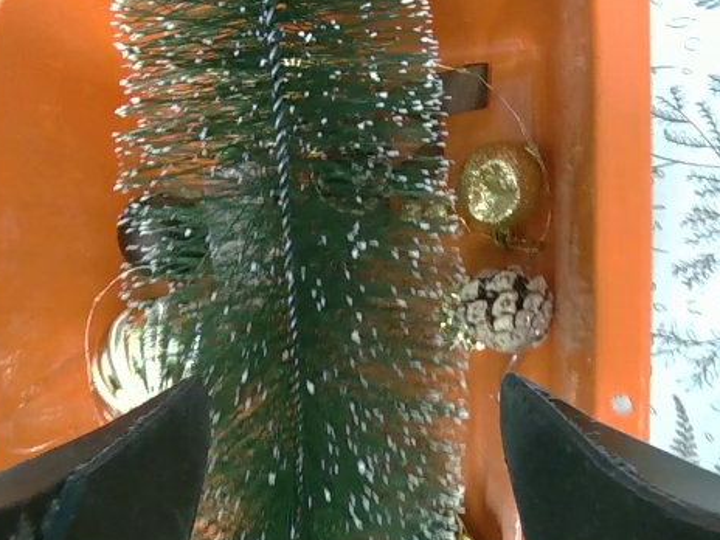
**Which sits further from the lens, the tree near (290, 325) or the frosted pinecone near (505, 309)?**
The frosted pinecone is farther.

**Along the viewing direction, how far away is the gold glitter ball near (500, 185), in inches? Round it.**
Looks like 10 in.

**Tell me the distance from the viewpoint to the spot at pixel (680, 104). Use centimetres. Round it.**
27 cm or so.

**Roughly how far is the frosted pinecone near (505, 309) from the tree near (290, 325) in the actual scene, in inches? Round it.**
That's roughly 4 in.

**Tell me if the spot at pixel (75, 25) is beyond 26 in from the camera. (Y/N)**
N

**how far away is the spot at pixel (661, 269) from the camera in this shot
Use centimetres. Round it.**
Roughly 27 cm.

